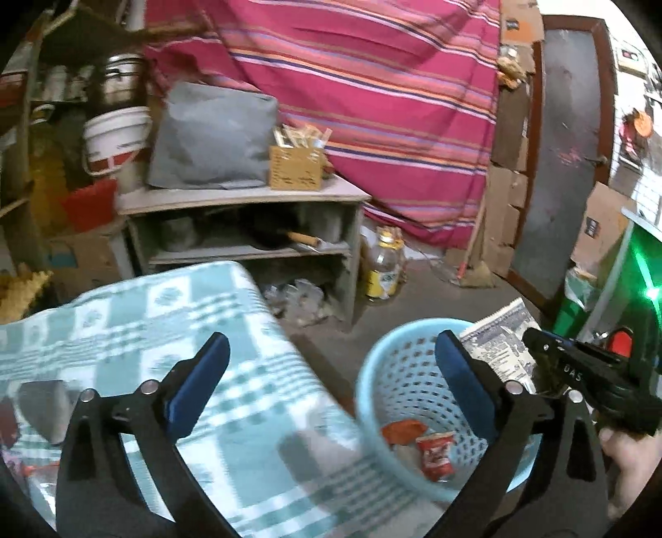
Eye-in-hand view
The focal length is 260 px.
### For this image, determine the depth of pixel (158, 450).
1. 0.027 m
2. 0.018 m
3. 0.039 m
3.

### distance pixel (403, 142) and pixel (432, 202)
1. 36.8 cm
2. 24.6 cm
1.

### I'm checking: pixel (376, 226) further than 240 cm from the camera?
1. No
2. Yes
1.

